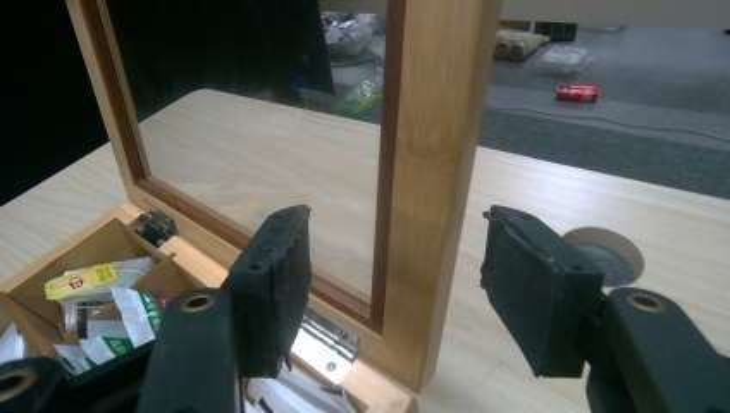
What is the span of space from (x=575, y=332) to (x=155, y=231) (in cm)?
22.4

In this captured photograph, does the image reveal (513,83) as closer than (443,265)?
No

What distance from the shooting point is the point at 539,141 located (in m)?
1.293

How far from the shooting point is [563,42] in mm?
1735

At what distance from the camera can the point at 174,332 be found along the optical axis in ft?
0.192

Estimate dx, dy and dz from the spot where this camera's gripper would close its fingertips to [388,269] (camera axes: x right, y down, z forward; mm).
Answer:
(-1, 14, 8)

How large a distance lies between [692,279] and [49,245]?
0.509m

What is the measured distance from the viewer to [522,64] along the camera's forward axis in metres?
1.678

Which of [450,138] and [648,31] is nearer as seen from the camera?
[450,138]

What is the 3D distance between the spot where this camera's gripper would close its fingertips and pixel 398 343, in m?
0.045

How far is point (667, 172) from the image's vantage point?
1.103m

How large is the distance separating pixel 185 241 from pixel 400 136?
0.160m

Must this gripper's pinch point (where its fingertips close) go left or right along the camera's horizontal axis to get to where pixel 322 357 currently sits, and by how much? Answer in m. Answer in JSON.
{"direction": "left", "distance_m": 0.025}

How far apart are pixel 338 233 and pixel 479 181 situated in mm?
203

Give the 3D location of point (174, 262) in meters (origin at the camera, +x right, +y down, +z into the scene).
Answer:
(-0.103, 0.031, 0.203)

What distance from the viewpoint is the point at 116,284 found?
20.8cm

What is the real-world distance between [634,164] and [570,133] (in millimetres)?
227

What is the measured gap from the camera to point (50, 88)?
2.205 ft

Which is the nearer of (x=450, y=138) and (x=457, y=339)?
(x=450, y=138)

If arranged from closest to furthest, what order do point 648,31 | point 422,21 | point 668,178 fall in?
point 422,21, point 668,178, point 648,31

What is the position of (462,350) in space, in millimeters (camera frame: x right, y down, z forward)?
(56, 83, 215)

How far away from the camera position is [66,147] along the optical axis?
701 mm

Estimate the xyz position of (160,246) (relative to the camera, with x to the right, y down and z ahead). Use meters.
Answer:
(-0.114, 0.023, 0.210)

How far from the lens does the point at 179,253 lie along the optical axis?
204mm

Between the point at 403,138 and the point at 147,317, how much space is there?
154 millimetres

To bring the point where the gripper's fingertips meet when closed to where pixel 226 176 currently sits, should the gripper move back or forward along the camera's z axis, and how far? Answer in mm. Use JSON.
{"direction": "forward", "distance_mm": 71}

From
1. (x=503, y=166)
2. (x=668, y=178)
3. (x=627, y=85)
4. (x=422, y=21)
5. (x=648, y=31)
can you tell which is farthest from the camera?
(x=648, y=31)
